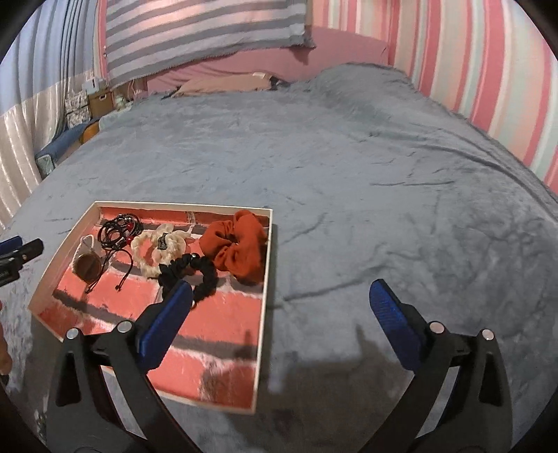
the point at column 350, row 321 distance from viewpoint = 200 millimetres.
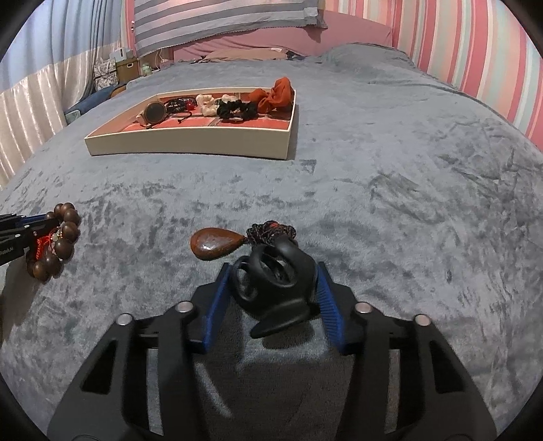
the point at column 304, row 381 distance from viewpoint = 88 millimetres.
